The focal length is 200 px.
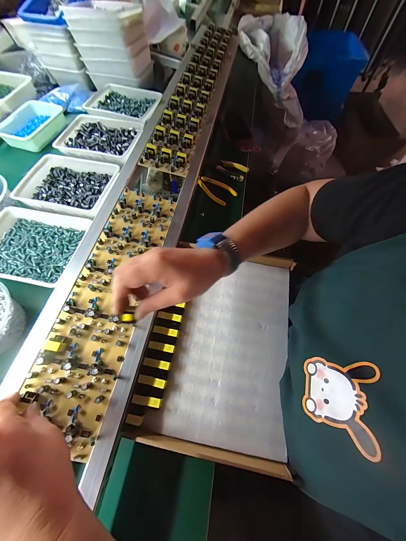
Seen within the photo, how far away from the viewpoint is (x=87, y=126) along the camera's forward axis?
584 millimetres

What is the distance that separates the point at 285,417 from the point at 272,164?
1174 millimetres

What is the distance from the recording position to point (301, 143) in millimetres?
1049

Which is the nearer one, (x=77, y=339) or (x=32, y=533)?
(x=32, y=533)

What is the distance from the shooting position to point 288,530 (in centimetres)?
36.6

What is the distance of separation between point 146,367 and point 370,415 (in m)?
0.267

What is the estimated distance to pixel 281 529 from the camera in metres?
0.366

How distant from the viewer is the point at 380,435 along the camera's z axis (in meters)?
0.170

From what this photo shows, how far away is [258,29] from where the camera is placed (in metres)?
0.950

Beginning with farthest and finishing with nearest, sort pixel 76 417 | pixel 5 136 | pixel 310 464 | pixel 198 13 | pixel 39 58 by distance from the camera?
pixel 198 13 > pixel 39 58 > pixel 5 136 > pixel 76 417 > pixel 310 464

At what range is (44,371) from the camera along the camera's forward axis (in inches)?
10.86

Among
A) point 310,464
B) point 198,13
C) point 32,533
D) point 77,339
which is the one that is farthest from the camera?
point 198,13

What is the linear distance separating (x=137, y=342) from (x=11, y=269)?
30.1 centimetres

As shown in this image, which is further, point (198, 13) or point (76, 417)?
point (198, 13)

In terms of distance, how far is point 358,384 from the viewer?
19.3 cm

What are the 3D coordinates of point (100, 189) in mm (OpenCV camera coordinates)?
(-244, -192, 488)

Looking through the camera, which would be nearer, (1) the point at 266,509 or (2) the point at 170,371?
(2) the point at 170,371

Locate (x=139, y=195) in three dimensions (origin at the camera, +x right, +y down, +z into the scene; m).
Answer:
(-0.126, -0.150, 0.406)

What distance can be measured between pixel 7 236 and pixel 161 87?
0.800 m

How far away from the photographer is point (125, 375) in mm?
289

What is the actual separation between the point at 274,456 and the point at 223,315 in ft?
0.647

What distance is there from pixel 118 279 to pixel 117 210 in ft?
0.692

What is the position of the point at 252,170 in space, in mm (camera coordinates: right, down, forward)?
(273, -551, 1095)
